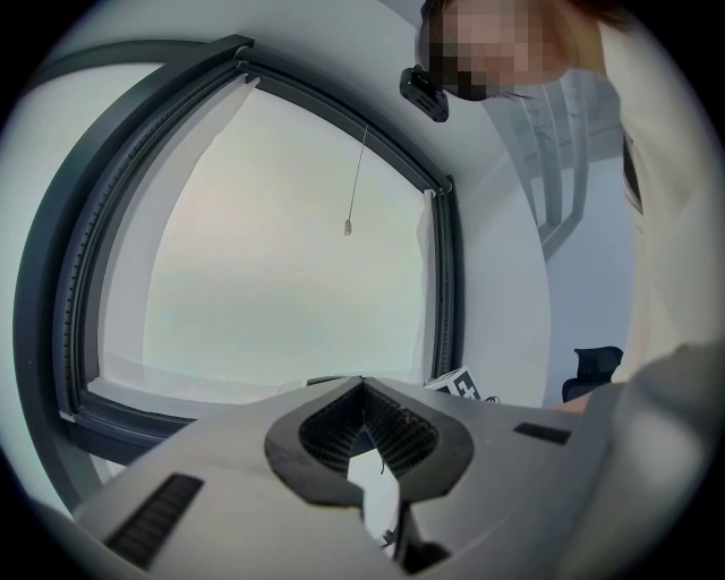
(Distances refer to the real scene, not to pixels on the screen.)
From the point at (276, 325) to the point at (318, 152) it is 42.5 cm.
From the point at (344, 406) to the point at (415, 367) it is 48.0 cm.
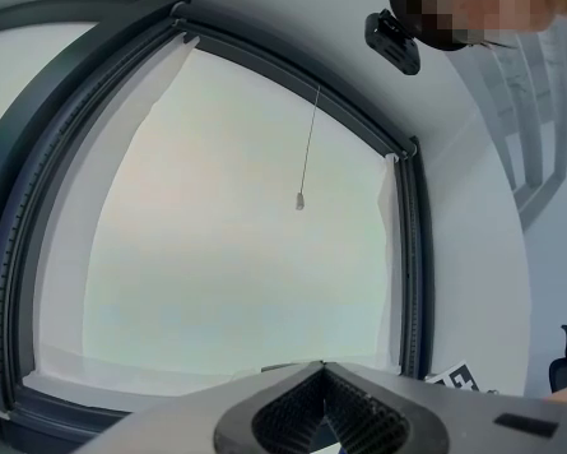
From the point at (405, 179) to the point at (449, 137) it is 23.1 cm.
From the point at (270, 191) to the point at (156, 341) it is 33.0 cm.
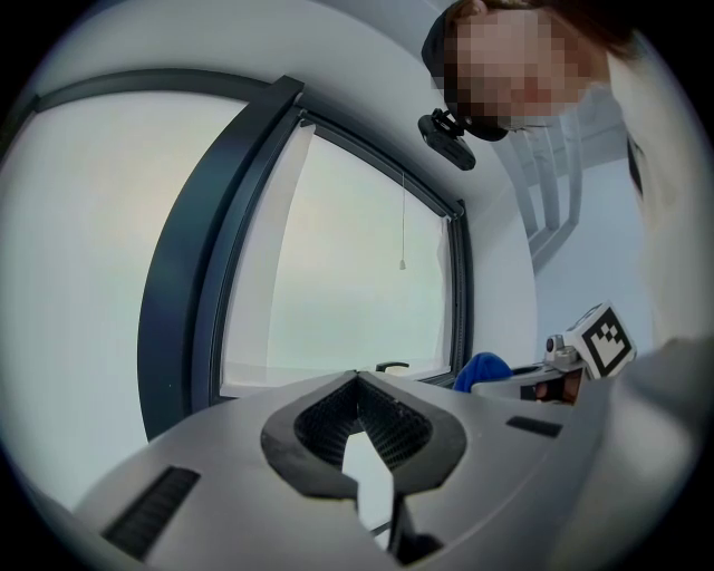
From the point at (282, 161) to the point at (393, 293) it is 51.3 cm.
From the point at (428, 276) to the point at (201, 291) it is 69.3 cm.
